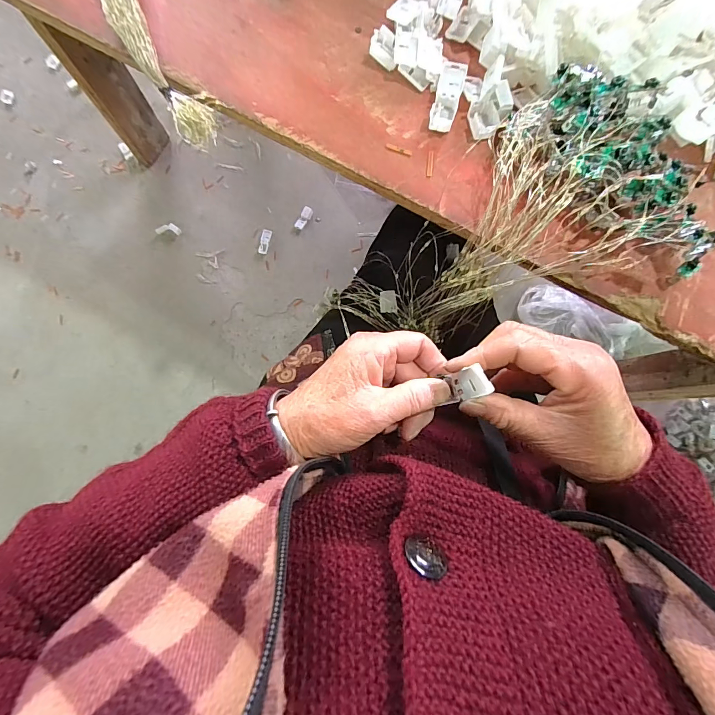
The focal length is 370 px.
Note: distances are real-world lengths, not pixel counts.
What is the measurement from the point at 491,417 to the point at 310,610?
5.63 inches

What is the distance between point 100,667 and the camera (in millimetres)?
117

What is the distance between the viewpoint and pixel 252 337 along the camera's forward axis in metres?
0.810

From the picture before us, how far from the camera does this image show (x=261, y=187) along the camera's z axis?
85.8 centimetres

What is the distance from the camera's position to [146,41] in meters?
0.289

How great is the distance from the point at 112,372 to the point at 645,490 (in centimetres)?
90.6

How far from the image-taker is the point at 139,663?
4.62 inches

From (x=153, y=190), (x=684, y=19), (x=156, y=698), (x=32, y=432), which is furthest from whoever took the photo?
(x=153, y=190)

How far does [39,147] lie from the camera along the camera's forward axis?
2.841ft

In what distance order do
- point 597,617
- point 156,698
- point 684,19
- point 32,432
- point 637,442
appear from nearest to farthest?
point 156,698 < point 597,617 < point 637,442 < point 684,19 < point 32,432

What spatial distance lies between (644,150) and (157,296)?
2.762 ft

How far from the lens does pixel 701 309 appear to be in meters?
0.285

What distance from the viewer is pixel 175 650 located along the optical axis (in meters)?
0.122

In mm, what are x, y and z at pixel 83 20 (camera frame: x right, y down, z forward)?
(-215, -265, 293)

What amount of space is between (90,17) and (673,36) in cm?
44.6

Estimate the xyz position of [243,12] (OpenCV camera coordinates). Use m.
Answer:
(-0.095, -0.287, 0.310)

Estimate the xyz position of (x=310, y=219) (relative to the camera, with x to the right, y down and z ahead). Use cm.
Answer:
(-10.9, -31.6, 85.7)

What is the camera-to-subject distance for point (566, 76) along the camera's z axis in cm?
26.9

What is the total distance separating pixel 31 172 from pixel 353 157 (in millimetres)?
974

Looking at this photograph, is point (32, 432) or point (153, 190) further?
point (153, 190)

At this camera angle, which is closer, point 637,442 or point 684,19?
point 637,442

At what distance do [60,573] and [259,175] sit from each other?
85.1cm

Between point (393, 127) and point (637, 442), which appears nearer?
point (637, 442)
